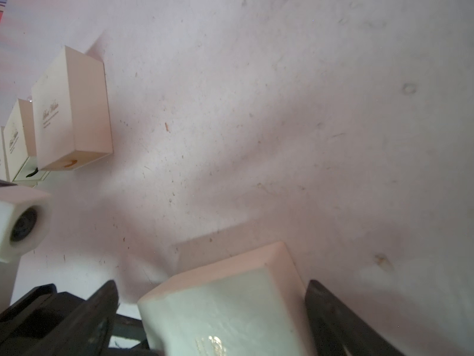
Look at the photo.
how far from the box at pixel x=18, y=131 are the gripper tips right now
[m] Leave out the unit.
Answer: 0.333
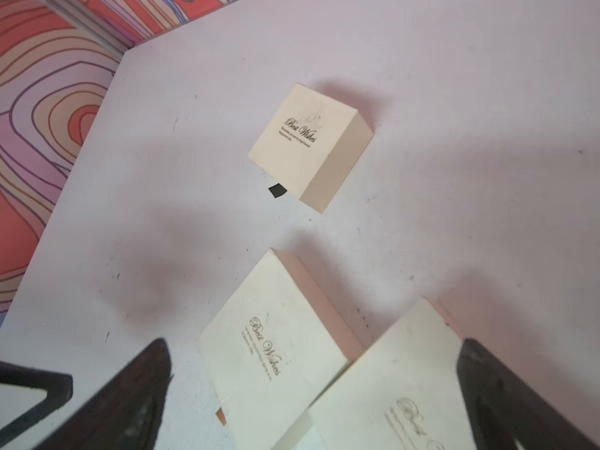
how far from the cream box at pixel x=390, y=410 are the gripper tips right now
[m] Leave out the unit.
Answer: 0.094
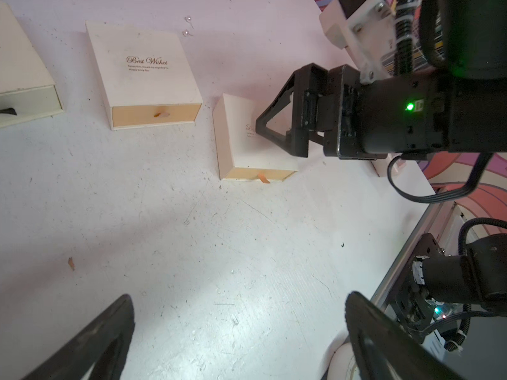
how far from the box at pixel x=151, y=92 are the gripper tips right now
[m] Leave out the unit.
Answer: 0.195
